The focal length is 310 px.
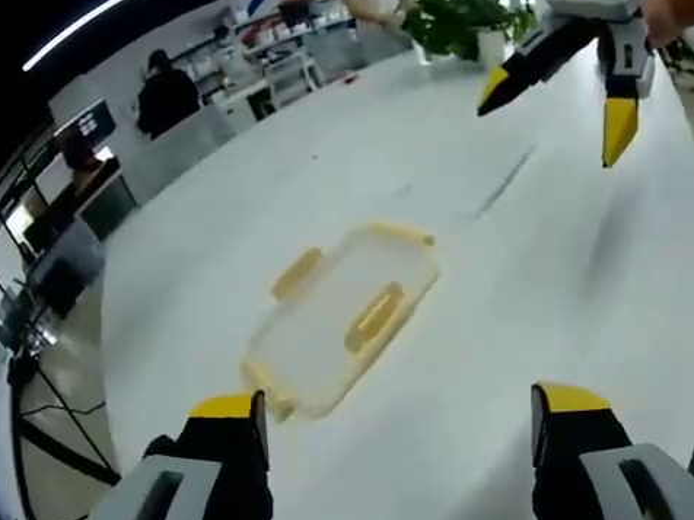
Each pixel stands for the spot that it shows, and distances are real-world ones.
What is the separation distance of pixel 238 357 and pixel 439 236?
0.748 ft

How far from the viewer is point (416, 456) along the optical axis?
0.16 metres

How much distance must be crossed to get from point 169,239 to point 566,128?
0.74 m

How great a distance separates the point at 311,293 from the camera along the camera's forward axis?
11.80 inches

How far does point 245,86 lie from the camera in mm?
2965

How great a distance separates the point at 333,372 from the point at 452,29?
0.81 metres

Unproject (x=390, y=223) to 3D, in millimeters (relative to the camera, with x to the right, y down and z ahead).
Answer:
(46, -39, 329)

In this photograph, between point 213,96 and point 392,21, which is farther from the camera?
point 213,96

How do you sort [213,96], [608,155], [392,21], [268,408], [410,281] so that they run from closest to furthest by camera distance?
[608,155]
[268,408]
[410,281]
[392,21]
[213,96]

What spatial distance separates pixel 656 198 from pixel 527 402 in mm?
273

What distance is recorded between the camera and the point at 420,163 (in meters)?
0.40

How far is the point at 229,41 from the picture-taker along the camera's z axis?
3281mm

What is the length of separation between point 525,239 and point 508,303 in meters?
0.07

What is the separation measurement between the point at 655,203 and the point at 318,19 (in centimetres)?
463.7

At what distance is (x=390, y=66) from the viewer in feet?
3.55

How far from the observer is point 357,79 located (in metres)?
1.05

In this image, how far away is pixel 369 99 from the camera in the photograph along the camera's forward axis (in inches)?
29.22

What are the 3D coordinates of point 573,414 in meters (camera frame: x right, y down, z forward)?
(0.066, 0.049, 0.066)

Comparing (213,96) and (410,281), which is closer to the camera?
(410,281)

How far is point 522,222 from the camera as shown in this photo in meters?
0.26

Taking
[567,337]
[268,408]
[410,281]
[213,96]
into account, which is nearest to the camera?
[567,337]

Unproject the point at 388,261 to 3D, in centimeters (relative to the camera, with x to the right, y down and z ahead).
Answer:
(3.9, 0.1, 29.0)

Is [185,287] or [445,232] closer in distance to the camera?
[445,232]
